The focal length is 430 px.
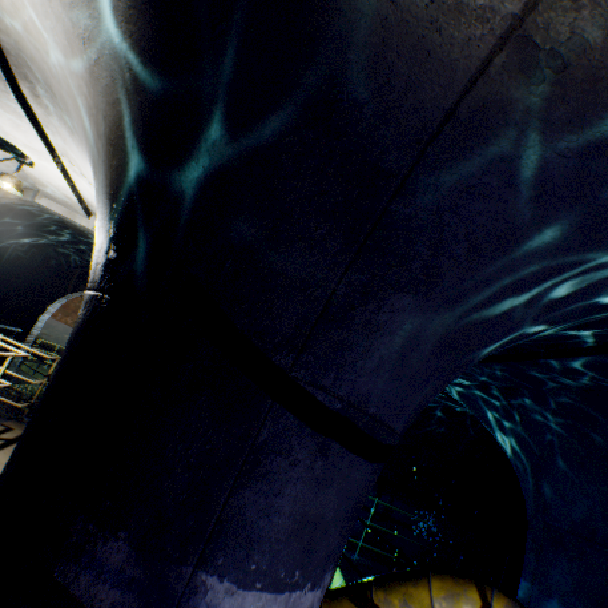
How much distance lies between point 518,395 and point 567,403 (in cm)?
81

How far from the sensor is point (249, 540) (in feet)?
6.43

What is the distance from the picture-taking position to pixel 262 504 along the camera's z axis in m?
1.99

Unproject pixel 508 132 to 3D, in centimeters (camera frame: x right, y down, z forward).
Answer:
(80, -67, 167)

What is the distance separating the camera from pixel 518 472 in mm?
7307

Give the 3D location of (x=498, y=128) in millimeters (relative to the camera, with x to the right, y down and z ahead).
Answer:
(753, -680, 1666)

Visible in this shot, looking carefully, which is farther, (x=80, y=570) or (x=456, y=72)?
(x=80, y=570)

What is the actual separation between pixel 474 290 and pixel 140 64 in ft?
6.38

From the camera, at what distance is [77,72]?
2.50 m

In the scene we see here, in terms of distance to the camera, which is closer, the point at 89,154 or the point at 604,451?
the point at 89,154

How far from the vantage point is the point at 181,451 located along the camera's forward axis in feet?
6.31

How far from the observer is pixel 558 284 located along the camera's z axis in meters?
2.32

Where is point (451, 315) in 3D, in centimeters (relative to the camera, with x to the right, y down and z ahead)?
(76, 6, 219)

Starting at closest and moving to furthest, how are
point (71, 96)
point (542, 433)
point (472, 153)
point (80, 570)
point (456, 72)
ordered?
point (456, 72), point (472, 153), point (80, 570), point (71, 96), point (542, 433)

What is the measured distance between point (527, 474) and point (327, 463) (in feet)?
21.1

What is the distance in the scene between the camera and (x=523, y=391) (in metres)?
6.36

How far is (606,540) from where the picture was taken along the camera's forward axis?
579 centimetres

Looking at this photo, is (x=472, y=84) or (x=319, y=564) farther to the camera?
(x=319, y=564)

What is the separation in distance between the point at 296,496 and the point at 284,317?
89cm

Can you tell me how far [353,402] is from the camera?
216 cm

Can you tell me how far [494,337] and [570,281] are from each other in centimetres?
51

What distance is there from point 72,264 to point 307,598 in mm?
13571

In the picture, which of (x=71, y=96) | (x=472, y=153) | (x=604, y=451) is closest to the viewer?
(x=472, y=153)
